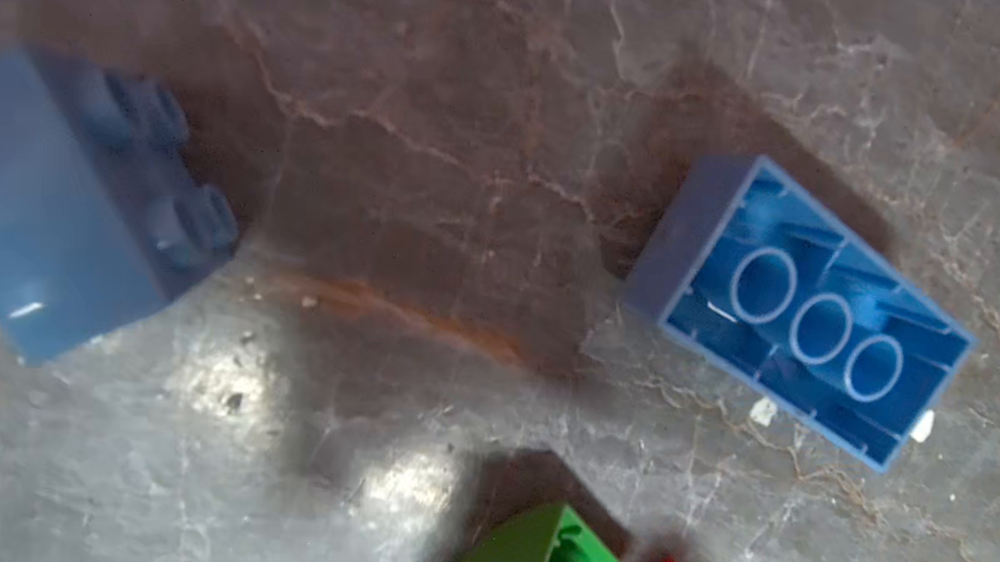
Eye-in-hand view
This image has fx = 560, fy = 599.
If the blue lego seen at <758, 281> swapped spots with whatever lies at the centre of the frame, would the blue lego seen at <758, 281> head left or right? left
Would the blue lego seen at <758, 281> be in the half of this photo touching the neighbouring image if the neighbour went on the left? no
